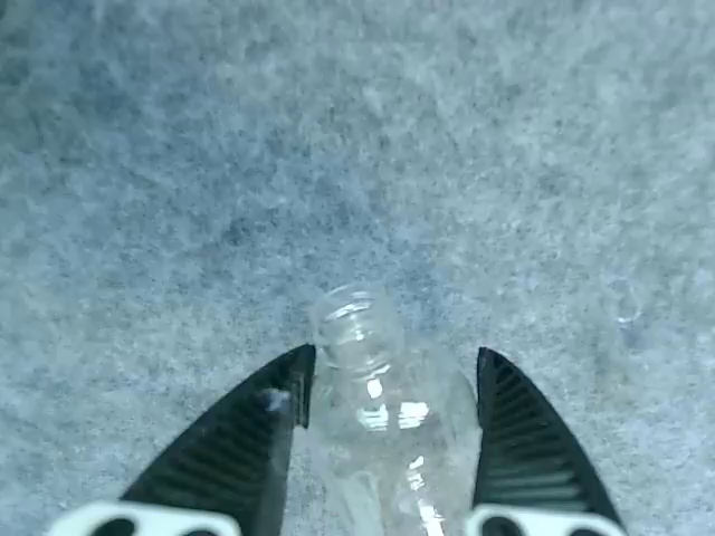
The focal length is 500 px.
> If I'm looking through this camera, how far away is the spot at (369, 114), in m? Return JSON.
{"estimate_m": 0.116}
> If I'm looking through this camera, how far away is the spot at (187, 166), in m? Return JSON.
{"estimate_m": 0.121}
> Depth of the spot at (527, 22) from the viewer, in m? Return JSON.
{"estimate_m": 0.109}
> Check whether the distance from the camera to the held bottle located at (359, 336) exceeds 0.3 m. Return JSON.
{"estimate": false}
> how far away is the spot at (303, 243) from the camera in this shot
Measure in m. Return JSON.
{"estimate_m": 0.128}
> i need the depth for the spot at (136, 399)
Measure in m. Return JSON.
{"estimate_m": 0.146}
